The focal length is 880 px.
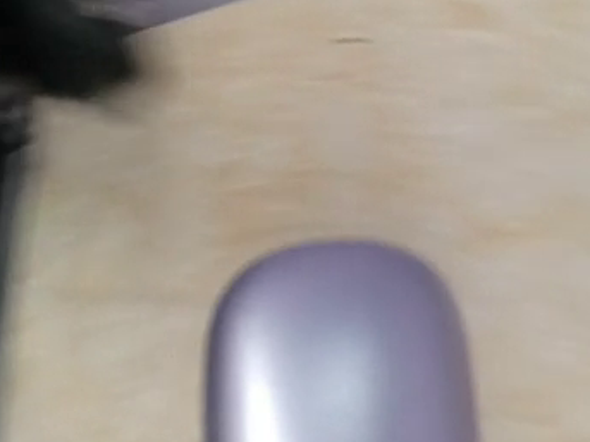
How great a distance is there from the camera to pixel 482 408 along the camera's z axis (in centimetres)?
37.4

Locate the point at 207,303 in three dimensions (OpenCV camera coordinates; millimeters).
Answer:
(-46, 43, 457)

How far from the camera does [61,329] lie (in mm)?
472

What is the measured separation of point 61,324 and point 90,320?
18 millimetres

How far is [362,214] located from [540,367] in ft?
0.445

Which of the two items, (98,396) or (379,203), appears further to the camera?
(379,203)

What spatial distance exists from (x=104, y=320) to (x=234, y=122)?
0.157 m

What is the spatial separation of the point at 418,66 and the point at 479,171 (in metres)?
0.104

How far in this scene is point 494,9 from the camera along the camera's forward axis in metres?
0.565

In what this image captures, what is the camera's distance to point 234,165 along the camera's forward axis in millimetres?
524

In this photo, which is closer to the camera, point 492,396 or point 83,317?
point 492,396

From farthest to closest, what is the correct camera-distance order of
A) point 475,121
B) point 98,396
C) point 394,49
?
point 394,49 → point 475,121 → point 98,396

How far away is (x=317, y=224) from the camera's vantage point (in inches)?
18.62

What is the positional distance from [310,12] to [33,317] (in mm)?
287

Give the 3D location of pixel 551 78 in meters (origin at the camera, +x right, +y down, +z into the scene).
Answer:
(0.152, -0.086, 0.506)

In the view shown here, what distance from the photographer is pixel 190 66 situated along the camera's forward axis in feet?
1.988

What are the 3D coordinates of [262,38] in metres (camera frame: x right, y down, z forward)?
(-0.023, -0.127, 0.607)

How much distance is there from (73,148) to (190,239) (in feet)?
0.454

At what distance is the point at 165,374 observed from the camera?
43.3cm

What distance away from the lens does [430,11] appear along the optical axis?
580mm

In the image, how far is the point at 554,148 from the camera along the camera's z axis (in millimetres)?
467

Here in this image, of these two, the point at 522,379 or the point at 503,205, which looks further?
the point at 503,205

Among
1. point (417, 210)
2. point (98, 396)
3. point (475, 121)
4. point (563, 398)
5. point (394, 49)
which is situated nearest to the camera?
point (563, 398)
